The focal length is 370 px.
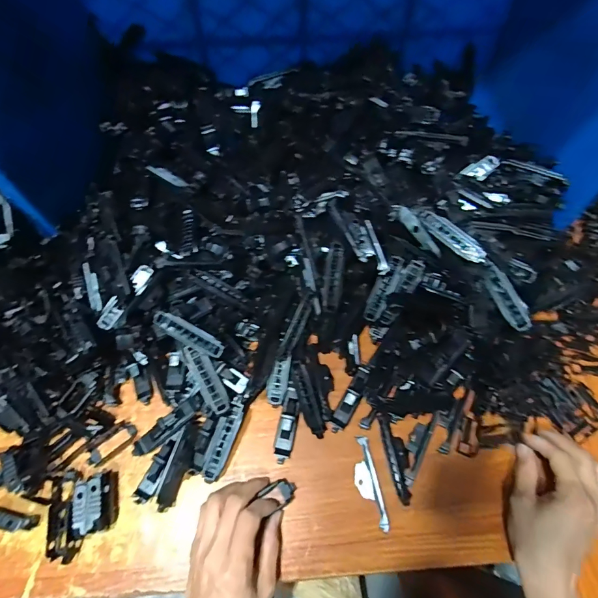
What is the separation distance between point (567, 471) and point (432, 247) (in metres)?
0.23

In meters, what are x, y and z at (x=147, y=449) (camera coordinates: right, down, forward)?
(-0.152, 0.151, 0.374)

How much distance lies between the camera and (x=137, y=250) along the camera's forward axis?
38.1 cm

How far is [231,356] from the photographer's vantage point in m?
0.39

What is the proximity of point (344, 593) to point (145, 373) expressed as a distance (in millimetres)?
304

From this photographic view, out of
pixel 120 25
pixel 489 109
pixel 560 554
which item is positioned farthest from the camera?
pixel 489 109

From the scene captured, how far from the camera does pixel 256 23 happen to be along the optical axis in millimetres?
507

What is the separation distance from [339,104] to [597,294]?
0.39 m

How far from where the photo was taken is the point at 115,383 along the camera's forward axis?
1.321 feet

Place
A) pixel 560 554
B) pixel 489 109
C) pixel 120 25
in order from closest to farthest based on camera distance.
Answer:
pixel 560 554 → pixel 120 25 → pixel 489 109

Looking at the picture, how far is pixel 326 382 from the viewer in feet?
1.31

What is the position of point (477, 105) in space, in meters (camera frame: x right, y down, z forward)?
(0.277, -0.299, 0.577)

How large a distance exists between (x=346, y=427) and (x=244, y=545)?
5.63 inches

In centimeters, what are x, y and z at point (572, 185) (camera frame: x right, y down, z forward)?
(30.0, -12.5, 41.0)

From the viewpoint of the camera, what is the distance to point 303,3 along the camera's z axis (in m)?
0.49

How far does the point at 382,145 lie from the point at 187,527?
0.43 m

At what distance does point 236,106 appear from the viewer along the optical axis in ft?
1.81

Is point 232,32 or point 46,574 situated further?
point 232,32

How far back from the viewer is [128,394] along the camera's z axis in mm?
404

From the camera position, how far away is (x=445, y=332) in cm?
38.9

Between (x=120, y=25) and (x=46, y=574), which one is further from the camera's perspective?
(x=120, y=25)

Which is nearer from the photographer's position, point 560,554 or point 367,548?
point 560,554

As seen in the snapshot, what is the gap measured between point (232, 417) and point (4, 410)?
223 mm
